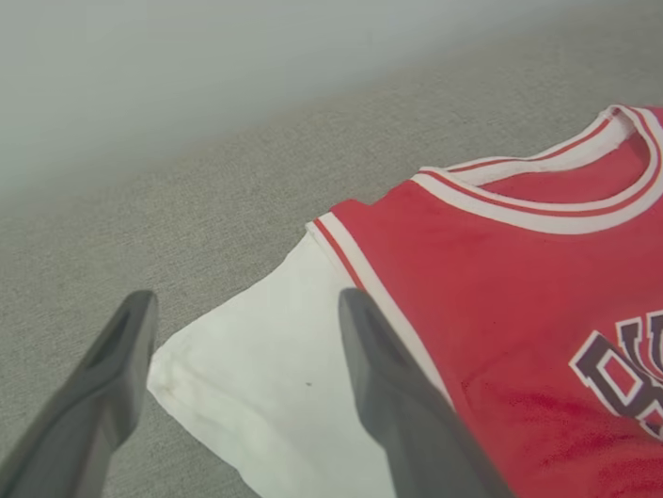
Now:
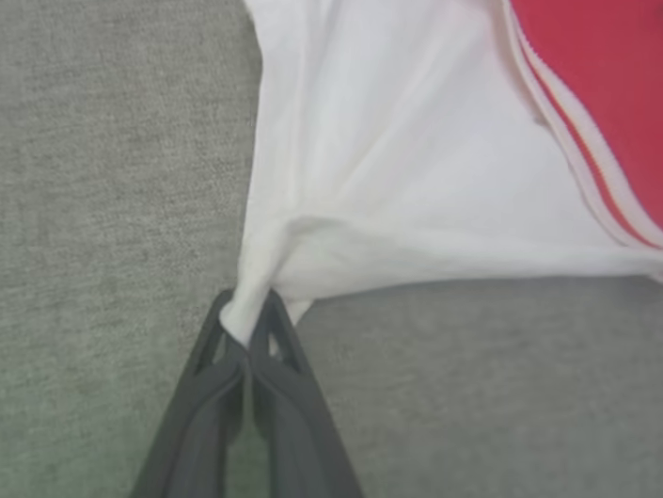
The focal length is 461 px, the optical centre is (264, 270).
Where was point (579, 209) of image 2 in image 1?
out of view
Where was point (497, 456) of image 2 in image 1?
out of view
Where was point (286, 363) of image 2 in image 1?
moved
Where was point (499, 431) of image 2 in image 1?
out of view
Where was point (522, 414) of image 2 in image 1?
out of view
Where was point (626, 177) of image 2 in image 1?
out of view
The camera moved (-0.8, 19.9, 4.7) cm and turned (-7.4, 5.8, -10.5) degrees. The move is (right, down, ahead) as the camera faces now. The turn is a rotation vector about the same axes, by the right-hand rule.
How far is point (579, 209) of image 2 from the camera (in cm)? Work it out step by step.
Same point in image 1: out of view, so can't triangulate
Depth: about 12.6 cm
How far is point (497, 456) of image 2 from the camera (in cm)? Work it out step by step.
Same point in image 1: out of view, so can't triangulate
Depth: about 10.8 cm
